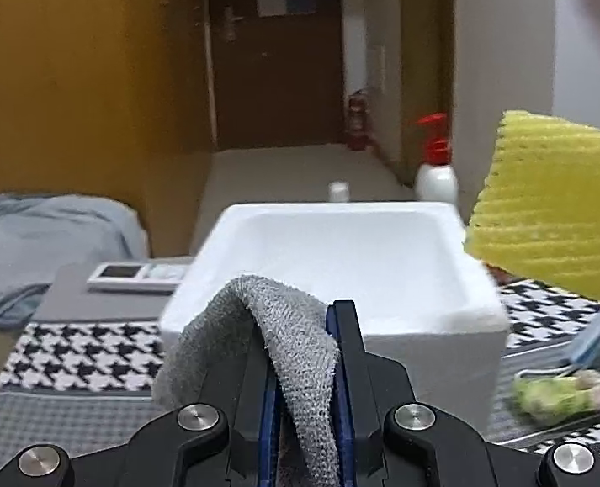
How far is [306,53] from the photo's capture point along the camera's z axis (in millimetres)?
3816

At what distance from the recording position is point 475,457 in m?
0.073

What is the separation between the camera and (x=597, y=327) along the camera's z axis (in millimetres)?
408

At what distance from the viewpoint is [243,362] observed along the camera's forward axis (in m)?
0.098

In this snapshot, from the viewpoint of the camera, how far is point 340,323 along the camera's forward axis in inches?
4.32

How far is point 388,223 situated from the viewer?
0.385 m

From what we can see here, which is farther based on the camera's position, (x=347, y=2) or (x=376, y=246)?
(x=347, y=2)

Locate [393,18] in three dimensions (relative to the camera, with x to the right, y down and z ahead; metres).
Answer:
(0.581, -1.380, 2.948)

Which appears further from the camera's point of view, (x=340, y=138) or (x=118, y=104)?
(x=340, y=138)

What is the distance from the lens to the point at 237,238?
1.196 feet

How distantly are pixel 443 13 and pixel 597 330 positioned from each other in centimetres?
238.6

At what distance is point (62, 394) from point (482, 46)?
6.351 feet

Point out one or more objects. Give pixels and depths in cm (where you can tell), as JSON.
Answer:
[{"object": "white foam box", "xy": [384, 271], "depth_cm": 39.7}, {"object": "remote", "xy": [131, 275], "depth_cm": 61.7}, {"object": "yellow net", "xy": [577, 220]}, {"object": "grey knitted cloth", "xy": [274, 355], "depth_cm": 9.8}]

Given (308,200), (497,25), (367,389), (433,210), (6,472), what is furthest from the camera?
(308,200)

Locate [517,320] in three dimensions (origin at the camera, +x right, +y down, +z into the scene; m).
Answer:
(0.228, 0.085, 0.513)

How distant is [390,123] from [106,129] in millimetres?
2222

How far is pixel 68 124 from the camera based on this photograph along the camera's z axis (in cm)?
143.0

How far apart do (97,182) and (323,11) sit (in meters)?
2.812
